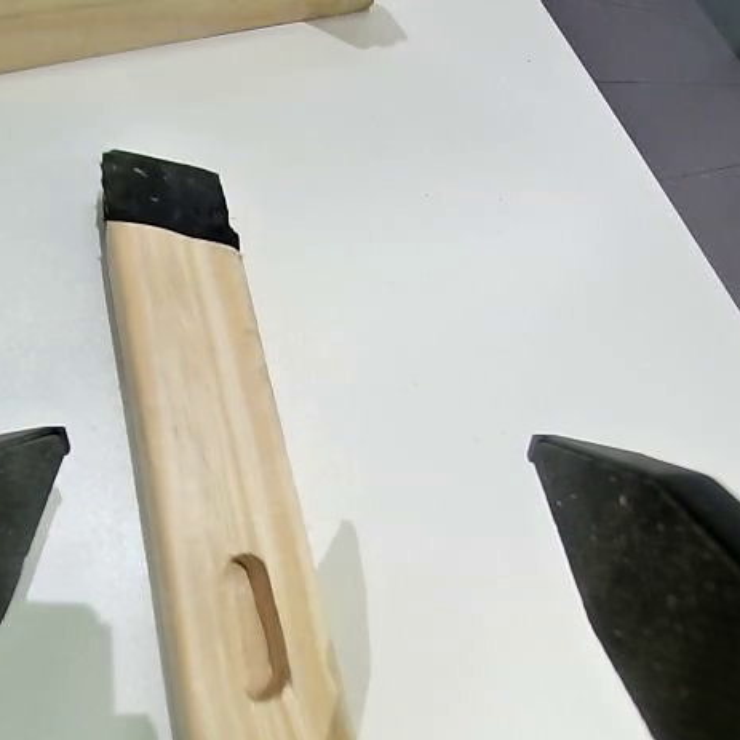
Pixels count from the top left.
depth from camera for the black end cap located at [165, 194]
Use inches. 5.8 inches
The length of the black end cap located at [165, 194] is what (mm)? 37 millimetres
